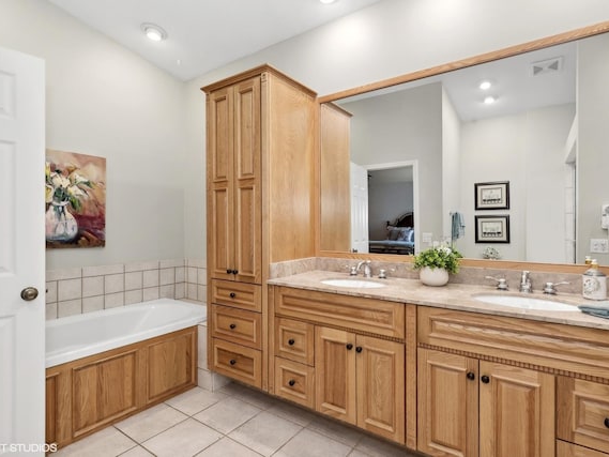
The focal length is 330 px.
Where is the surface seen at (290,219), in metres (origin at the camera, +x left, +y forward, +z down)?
(0.10, 2.39, -0.06)

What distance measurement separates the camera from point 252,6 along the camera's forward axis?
8.37 ft

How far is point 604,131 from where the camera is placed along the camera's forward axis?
1.62 meters

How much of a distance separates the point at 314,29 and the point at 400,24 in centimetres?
75

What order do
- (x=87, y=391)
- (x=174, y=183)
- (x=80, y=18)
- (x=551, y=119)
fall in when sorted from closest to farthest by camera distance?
(x=551, y=119)
(x=87, y=391)
(x=80, y=18)
(x=174, y=183)

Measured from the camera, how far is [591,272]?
1.54 metres

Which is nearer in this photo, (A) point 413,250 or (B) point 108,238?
(A) point 413,250

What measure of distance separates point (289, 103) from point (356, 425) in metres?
2.11

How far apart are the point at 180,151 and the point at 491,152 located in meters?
2.99

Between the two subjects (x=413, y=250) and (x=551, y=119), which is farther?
(x=413, y=250)

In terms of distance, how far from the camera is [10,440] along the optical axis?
67.1 inches

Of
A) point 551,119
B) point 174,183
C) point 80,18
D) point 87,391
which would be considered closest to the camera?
point 551,119

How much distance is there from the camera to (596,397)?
1.22 meters

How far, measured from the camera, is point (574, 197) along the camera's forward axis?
1.70 metres

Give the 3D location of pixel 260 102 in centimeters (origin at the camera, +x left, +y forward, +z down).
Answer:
(29, 222, -85)

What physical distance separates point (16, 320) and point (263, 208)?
1433 mm

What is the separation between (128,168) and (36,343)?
181 cm

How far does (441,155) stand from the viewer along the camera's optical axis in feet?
6.97

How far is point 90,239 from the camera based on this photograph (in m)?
2.86

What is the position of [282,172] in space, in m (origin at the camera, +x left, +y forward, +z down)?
(0.16, 2.31, -0.39)

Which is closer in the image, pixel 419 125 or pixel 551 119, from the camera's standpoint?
pixel 551 119

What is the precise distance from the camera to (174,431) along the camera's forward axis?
211 centimetres

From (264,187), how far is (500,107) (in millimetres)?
1507
